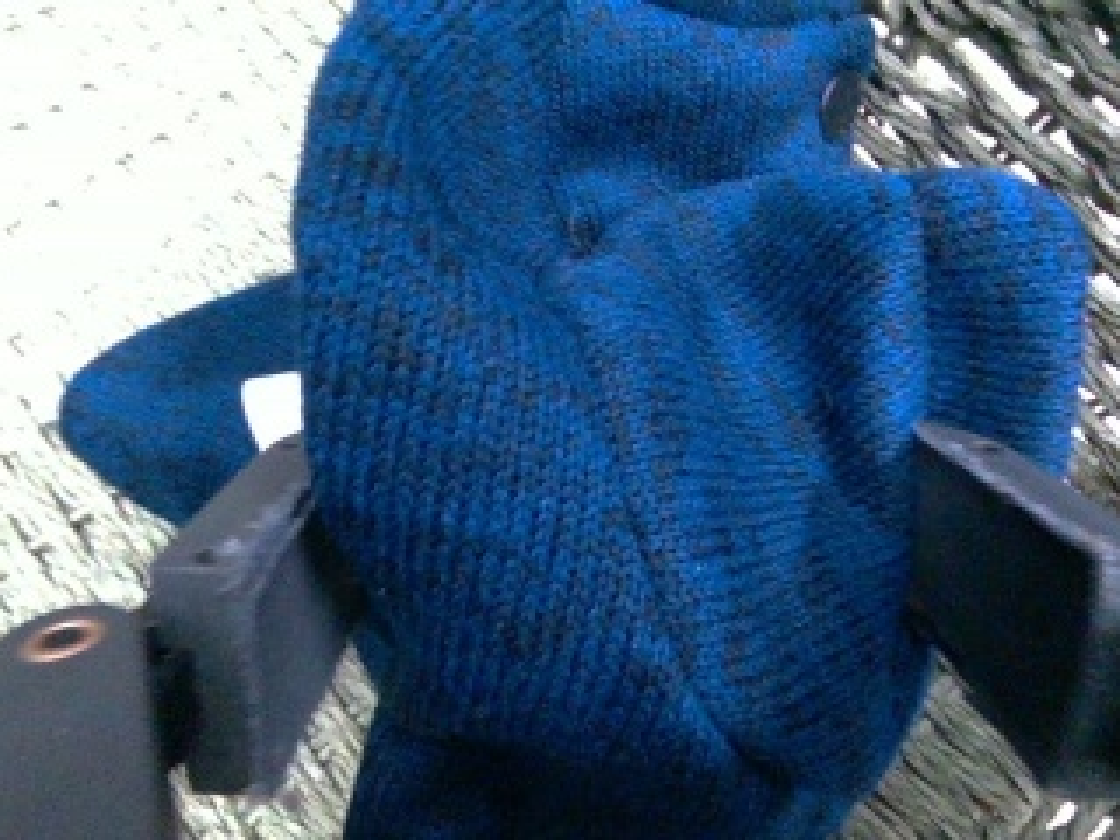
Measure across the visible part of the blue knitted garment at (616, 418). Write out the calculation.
Real size ≈ 8.5 cm
Edges: (306, 418), (1072, 418)
Size in pixels = 1072 - 306 = 766 px
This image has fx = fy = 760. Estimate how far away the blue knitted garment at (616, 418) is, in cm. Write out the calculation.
Depth = focal length * real size / size in pixels = 760 * 8.5 / 766 = 8.4 cm
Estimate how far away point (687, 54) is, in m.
0.097
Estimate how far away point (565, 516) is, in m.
0.073
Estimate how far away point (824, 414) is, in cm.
8.9
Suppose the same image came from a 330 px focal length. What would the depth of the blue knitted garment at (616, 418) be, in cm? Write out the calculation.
Depth = focal length * real size / size in pixels = 330 * 8.5 / 766 = 3.7 cm
